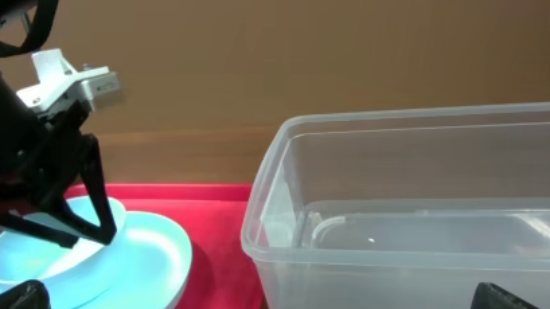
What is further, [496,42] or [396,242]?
[496,42]

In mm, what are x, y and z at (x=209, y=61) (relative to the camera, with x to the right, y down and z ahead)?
(-93, -132, 609)

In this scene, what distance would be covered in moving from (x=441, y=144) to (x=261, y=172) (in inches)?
6.21

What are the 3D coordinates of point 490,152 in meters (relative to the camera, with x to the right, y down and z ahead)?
(0.175, -0.002, 0.360)

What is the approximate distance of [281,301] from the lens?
0.865ft

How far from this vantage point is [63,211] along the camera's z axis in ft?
0.87

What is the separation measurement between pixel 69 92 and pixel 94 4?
0.37 m

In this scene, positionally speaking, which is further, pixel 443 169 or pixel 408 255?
pixel 443 169

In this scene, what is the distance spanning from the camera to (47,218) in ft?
0.85

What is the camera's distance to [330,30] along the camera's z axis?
0.56 m

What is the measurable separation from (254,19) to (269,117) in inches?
5.58

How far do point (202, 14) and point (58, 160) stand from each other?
37.9 centimetres

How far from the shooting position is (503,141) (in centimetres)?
35.3

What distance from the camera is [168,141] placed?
2.088ft

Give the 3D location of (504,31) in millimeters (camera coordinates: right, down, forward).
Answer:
(273, -147, 521)

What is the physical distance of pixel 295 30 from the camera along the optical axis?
0.57 metres

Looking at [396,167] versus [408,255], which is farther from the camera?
[396,167]

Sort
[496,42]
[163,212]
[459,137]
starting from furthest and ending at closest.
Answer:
[496,42]
[163,212]
[459,137]

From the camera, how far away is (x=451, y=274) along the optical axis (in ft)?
0.76

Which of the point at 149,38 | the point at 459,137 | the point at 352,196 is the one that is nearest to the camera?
the point at 459,137

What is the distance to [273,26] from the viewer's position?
56.8 centimetres

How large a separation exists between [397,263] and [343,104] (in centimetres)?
39.9

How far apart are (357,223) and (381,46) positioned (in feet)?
0.86
